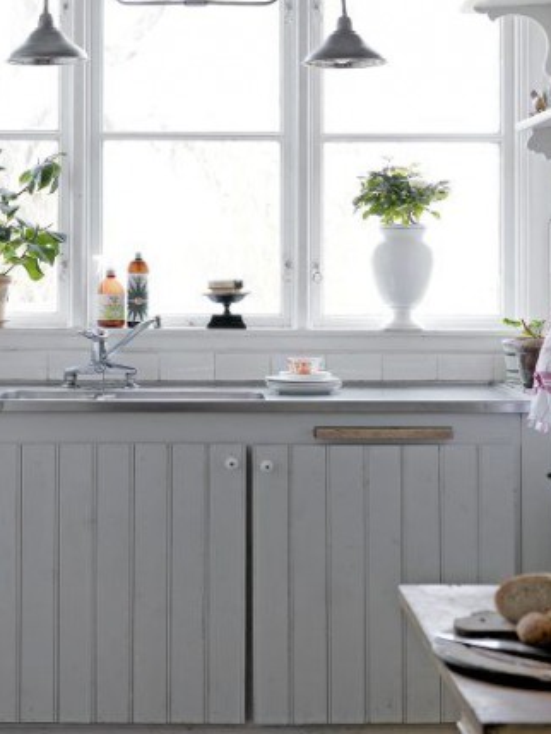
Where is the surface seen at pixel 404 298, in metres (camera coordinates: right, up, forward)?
(0.43, 0.23, 4.44)

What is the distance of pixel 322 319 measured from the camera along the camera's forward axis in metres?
4.53

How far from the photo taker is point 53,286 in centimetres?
451

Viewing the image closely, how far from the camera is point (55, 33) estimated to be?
3.76m

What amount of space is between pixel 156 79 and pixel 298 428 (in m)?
1.42

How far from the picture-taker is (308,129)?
4491 millimetres

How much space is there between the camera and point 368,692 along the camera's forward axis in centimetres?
387

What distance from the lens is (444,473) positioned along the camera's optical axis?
387 cm

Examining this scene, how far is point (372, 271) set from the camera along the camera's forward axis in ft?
14.7

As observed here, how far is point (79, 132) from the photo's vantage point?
175 inches

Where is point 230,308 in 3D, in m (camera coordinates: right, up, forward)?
(-0.15, 0.20, 4.47)

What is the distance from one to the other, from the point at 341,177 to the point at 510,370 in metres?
0.88

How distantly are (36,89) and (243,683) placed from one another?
2.09 meters

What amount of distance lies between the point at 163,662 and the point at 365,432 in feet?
2.89

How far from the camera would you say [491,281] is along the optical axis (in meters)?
4.56

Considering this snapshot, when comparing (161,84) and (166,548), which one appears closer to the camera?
(166,548)

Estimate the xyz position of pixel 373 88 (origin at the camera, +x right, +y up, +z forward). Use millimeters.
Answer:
(336, 954, 4530)

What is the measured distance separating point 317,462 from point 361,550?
0.92 feet

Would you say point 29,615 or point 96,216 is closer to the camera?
point 29,615

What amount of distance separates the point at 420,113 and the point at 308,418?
4.26ft
